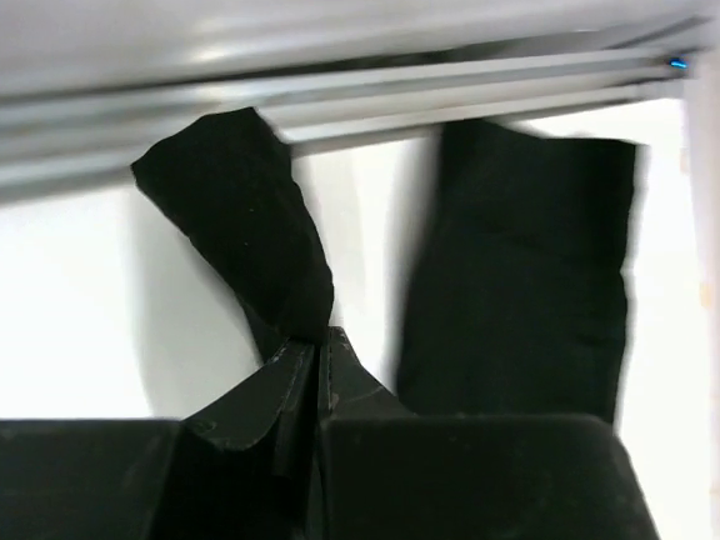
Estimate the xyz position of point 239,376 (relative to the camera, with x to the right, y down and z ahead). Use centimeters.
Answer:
(-7.9, 6.9, 31.4)

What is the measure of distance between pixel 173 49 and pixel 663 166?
419 millimetres

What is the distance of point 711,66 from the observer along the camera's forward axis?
17.10 inches

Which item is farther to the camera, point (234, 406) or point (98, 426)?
point (234, 406)

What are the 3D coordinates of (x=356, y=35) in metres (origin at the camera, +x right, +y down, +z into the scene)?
(-0.002, -0.170, 0.358)

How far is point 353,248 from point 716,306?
0.38 metres

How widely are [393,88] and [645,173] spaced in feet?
0.79

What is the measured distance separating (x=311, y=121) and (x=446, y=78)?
120mm

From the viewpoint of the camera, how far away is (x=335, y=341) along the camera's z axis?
12.5cm

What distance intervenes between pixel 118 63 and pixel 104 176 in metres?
0.07

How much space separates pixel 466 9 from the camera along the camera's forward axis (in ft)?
1.23

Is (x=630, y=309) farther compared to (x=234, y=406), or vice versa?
(x=630, y=309)

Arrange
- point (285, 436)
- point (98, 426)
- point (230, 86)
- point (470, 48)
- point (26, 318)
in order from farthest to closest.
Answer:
point (470, 48)
point (230, 86)
point (26, 318)
point (285, 436)
point (98, 426)

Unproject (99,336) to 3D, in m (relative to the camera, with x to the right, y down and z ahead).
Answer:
(-0.154, 0.039, 0.281)

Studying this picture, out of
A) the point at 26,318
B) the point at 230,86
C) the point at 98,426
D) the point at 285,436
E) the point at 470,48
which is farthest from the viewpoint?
the point at 470,48

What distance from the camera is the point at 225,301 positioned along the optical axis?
0.31 metres

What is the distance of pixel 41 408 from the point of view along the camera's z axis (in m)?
0.27

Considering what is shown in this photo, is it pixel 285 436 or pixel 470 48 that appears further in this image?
pixel 470 48

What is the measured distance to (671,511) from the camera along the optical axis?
48.4cm

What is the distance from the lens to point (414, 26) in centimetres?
37.2

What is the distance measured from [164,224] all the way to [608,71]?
38.9 centimetres

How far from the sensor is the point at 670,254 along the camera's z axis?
0.46 meters

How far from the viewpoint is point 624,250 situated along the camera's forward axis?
421 mm
